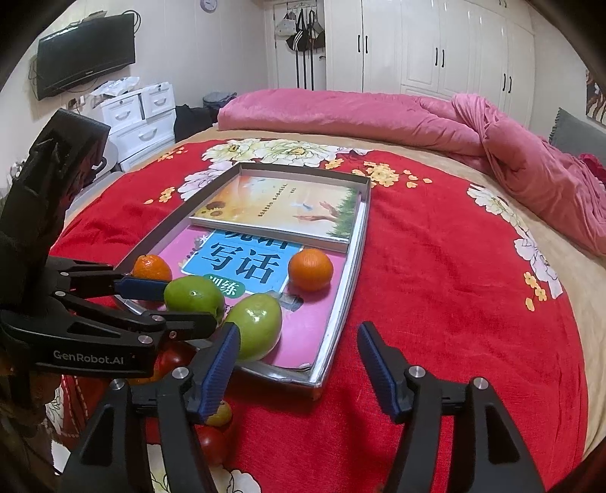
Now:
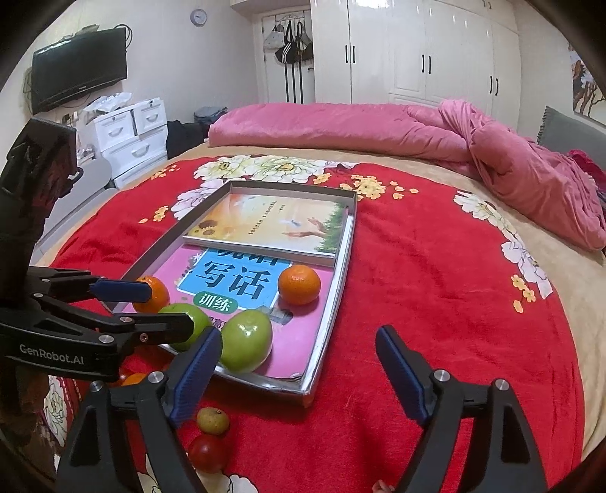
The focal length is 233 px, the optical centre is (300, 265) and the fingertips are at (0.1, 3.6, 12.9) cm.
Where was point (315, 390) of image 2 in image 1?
[325, 382]
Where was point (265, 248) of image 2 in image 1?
[275, 231]
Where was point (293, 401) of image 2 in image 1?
[301, 393]
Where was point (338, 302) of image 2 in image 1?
[351, 289]
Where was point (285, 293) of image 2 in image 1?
[295, 278]
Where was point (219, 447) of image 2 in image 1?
[220, 440]
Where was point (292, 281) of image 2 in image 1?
[304, 267]
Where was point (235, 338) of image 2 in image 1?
[242, 323]
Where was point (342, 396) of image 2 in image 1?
[352, 389]
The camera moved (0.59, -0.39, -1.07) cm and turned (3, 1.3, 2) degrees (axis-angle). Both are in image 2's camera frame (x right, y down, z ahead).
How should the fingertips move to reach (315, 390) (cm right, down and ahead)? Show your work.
Same point in image 1: (325, 382)
Lens distortion: too large to triangulate
Depth by eye ≈ 13.9 cm
Right of the camera ≈ 1.0 cm
Down from the camera ≈ 8.4 cm
From the fingertips = (right, down, depth) − fingertips = (1.0, 8.4, 13.9) − (0.1, 3.6, 12.9) = (0.9, 4.8, 1.0) cm
Would closing now pinch that exact spot? no
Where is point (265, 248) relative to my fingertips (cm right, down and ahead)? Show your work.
Same point in image 1: (275, 231)
Lens distortion: small
Corrected for the turn = (275, 231) rotated by (-3, -1.3, -2) degrees = (269, 244)
Shift in x = 269 − 265 = 4 px, too small to triangulate
Depth by eye ≈ 26.3 cm
Right of the camera = (x − centre x) × depth ÷ focal length = (265 − 300) × 26.3 ÷ 233 = -4.0 cm
Down from the camera = (y − centre y) × depth ÷ focal length = (248 − 265) × 26.3 ÷ 233 = -1.9 cm
From the fingertips = (right, down, depth) − fingertips = (-4.0, -1.9, 26.3) − (0.1, 3.6, 12.9) = (-4.1, -5.5, 13.4) cm
Would closing now pinch that exact spot? no
